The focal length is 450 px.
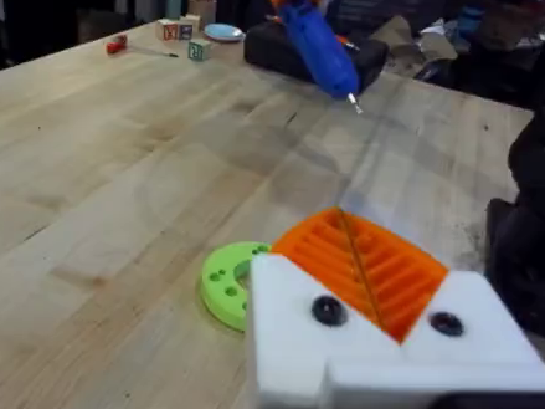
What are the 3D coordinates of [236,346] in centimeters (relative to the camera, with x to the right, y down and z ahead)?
(-2.7, 10.5, 33.7)

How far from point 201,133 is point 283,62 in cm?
28.7

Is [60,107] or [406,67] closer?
[60,107]

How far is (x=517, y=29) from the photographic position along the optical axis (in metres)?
1.82

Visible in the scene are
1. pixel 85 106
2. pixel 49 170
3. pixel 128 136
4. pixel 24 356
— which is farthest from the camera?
pixel 85 106

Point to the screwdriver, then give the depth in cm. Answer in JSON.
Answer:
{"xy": [323, 45], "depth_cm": 49.6}

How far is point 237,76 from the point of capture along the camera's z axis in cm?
77.7

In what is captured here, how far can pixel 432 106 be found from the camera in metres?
0.82

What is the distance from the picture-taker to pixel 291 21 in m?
0.51

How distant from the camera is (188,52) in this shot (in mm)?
834

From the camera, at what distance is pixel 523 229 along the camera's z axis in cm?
42.0

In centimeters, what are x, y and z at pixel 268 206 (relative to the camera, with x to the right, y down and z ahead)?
(-0.5, 0.3, 48.7)

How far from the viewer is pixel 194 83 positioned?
722mm

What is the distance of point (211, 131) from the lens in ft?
1.98

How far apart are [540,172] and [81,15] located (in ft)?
7.86

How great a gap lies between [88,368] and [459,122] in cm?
68.5

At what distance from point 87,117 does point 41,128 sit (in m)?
0.06

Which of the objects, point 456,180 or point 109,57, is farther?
point 109,57
